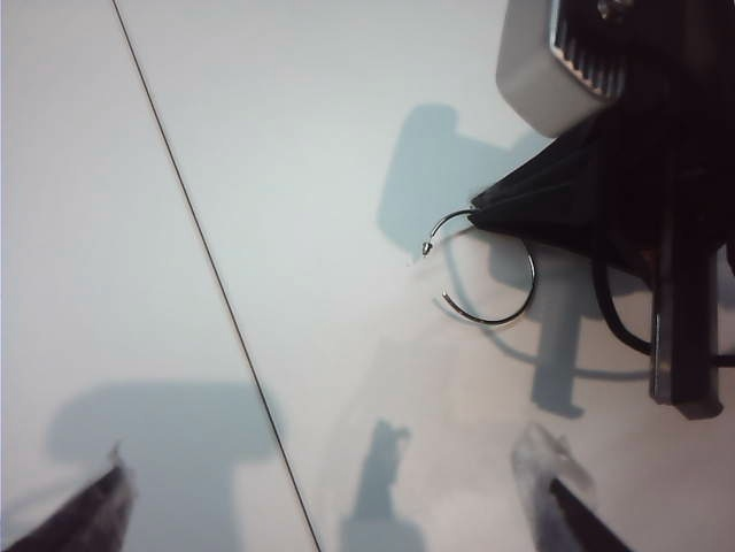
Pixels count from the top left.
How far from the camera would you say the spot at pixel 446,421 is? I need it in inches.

around 8.7 in

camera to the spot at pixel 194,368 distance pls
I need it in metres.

around 0.219 m

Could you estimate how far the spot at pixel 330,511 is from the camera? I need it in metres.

around 0.206 m

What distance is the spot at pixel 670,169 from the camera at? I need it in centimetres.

around 17.0 cm

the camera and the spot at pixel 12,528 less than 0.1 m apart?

no

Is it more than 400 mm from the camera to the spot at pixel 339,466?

no

